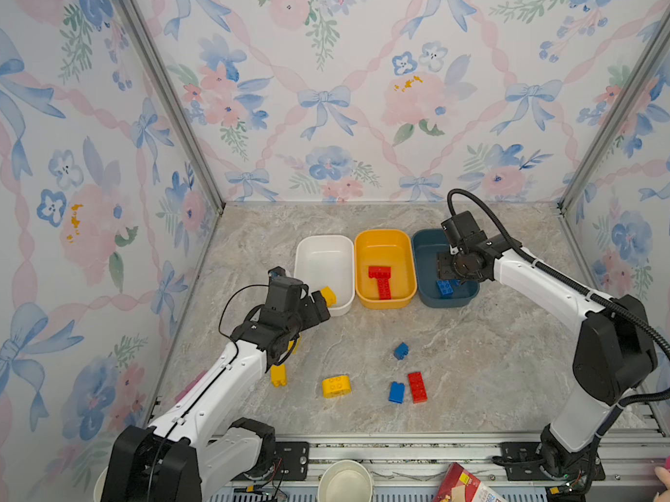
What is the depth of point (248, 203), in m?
1.252
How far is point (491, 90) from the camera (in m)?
0.968
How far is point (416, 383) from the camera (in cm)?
84.8
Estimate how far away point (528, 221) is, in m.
1.190
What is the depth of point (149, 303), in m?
0.886
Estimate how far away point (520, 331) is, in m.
0.943
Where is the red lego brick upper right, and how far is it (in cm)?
(374, 271), 102.8 cm
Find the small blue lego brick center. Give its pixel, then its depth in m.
(402, 349), 0.897 m
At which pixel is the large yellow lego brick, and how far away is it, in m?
(338, 385), 0.821 m
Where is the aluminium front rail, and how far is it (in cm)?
(400, 466), 75.5 cm
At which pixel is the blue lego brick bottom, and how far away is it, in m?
(396, 395), 0.836 m
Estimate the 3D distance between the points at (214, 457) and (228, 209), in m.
0.863
